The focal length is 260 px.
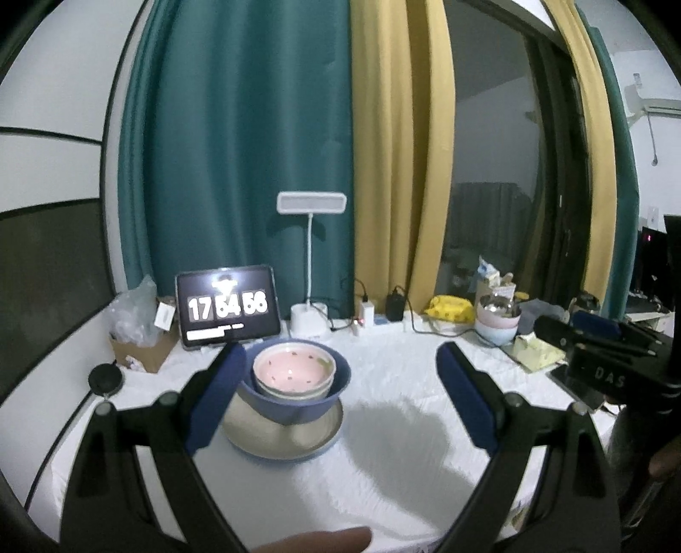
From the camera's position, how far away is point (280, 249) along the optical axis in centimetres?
62.6

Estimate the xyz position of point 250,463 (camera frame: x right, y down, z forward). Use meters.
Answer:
(-0.121, 0.257, 0.272)

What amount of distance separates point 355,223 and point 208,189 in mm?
380

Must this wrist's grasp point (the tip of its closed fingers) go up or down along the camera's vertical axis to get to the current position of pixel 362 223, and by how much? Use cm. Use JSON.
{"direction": "up", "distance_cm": 16.2}

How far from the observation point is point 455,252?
1016 millimetres

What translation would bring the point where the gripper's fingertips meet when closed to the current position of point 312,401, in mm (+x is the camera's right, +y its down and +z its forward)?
(-35, 132, 184)

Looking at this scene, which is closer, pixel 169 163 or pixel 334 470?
pixel 334 470

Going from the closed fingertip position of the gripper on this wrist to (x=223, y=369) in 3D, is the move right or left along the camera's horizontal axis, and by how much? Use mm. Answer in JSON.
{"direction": "left", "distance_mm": 46}

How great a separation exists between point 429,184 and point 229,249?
0.53 m

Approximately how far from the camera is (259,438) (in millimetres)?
311

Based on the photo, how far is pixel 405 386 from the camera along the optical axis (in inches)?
18.00

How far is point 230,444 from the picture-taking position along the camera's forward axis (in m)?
0.30

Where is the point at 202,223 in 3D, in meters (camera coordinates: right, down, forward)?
(-0.335, -0.125, 0.572)

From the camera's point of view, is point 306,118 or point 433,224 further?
point 433,224

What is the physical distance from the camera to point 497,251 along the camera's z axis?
1.15 m

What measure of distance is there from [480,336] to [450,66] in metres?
0.71

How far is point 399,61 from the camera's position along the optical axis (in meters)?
0.51

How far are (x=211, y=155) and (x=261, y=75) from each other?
23.6 cm

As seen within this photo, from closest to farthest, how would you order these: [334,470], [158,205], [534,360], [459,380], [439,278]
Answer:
[459,380] < [334,470] < [534,360] < [158,205] < [439,278]

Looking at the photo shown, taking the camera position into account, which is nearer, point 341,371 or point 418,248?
point 341,371

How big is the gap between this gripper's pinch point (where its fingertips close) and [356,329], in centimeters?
53.0

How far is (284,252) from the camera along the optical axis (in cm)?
62.8

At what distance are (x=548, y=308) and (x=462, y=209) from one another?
1.943ft

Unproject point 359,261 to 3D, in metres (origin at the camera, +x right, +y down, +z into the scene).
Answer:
(0.054, -0.033, 0.686)

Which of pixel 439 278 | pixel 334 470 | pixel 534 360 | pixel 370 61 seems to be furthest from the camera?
pixel 439 278

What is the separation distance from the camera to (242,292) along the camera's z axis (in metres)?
0.59

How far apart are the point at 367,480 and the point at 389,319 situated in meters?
0.45
